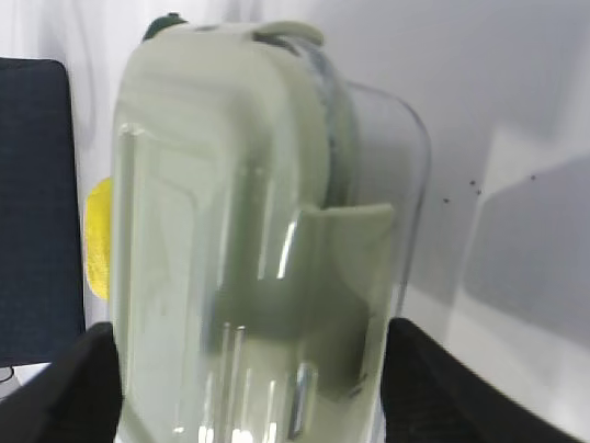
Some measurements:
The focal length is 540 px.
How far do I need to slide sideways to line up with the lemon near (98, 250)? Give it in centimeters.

left: 6.6

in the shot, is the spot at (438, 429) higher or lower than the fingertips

Lower.

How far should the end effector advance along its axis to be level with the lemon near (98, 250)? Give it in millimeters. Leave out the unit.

126

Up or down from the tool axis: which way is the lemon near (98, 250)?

down

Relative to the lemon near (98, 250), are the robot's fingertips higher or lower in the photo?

Lower.

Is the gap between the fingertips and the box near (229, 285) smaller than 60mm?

Yes.

